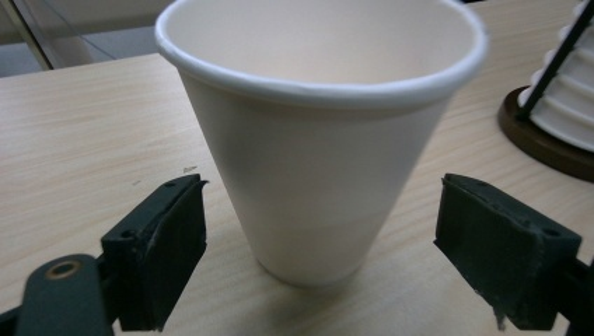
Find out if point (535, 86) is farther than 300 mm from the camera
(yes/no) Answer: No
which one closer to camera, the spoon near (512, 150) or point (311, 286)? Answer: No spoon visible
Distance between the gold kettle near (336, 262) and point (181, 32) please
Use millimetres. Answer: Not in frame
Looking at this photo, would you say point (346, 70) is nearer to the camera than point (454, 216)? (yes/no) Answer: No
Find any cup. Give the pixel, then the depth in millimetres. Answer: (322, 140), 70 mm
